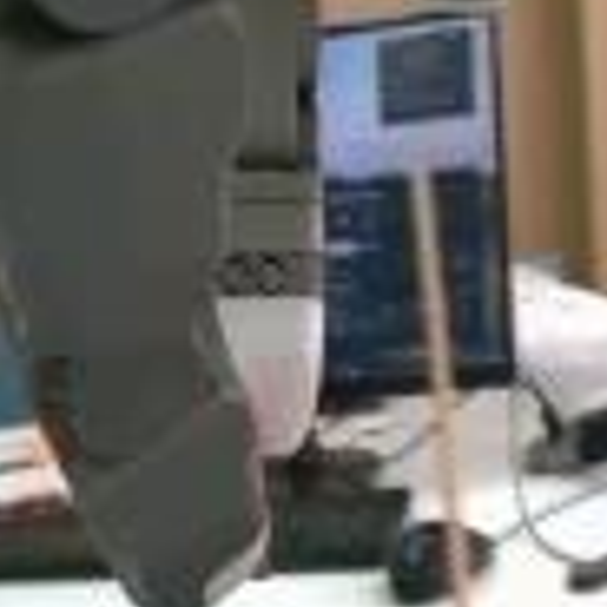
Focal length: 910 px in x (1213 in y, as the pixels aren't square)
what depth is pixel (392, 240) at
Answer in mm. Answer: The depth of pixel (392, 240) is 1089 mm.
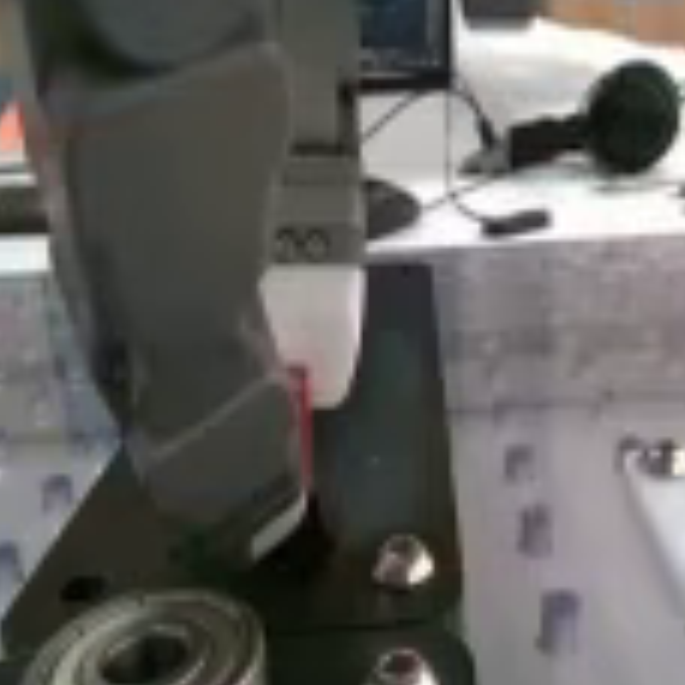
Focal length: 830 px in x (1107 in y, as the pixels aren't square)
what depth is pixel (267, 555) at
Answer in mm. Answer: The depth of pixel (267, 555) is 138 mm.
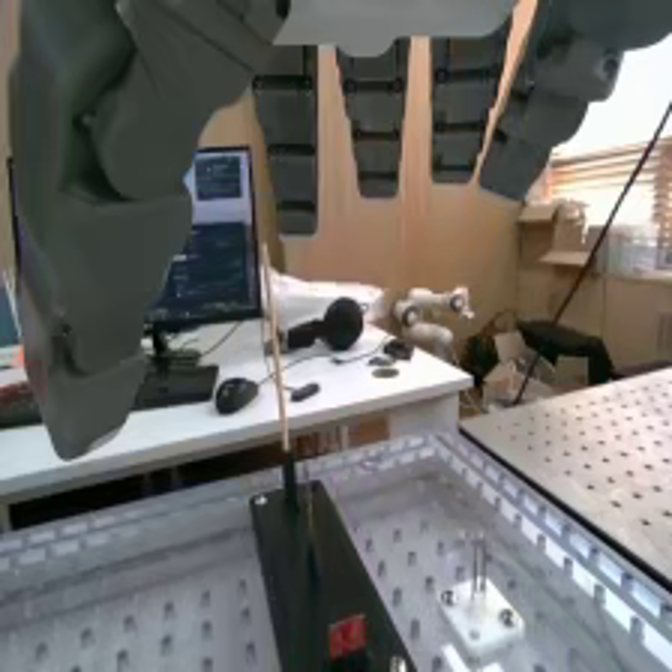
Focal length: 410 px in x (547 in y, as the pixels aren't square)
what depth is pixel (400, 613) at
Answer in mm. Answer: The depth of pixel (400, 613) is 265 mm.
